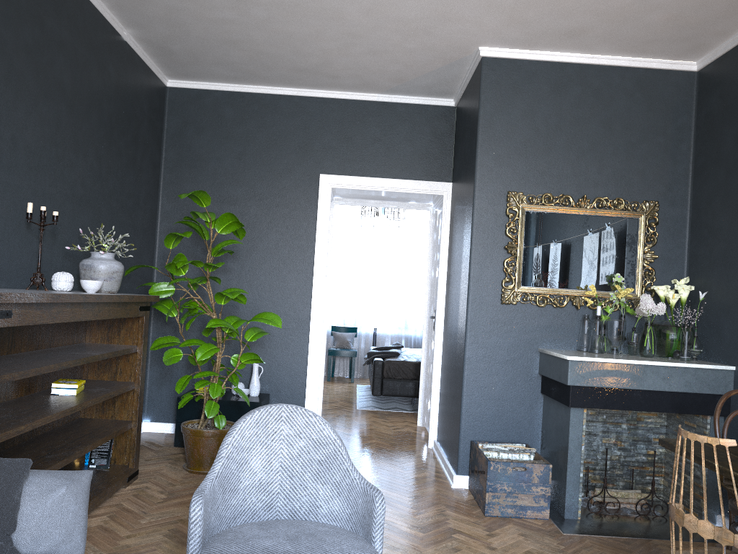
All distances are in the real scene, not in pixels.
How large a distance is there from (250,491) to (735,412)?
2.21 meters

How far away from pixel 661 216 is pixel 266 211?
310 cm

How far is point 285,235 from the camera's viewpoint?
5486 millimetres

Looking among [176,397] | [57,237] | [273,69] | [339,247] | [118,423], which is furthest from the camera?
[339,247]

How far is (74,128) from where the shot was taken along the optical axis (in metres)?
3.81

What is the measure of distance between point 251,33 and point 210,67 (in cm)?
85

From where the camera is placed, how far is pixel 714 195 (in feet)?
13.5

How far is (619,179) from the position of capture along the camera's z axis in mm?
4401

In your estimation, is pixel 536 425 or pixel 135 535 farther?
pixel 536 425

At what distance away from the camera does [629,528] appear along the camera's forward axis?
12.1 feet

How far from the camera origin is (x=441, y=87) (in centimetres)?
524

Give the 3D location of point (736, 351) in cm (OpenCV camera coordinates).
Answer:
(217, 38, 377)

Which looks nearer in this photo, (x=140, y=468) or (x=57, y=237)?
(x=57, y=237)

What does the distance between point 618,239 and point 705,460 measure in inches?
91.1

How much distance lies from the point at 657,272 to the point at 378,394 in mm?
3628

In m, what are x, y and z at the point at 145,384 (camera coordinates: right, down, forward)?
(-1.90, 0.82, 5.43)

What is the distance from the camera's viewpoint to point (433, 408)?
5461 mm

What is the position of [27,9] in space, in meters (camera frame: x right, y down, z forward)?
(-1.72, -1.39, 3.21)

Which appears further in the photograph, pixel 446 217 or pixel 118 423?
pixel 446 217

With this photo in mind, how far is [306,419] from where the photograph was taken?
240cm

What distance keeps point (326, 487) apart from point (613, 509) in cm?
244

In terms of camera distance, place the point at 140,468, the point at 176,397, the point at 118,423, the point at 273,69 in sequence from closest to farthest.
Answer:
1. the point at 118,423
2. the point at 140,468
3. the point at 273,69
4. the point at 176,397

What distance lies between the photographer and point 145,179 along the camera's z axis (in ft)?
16.8
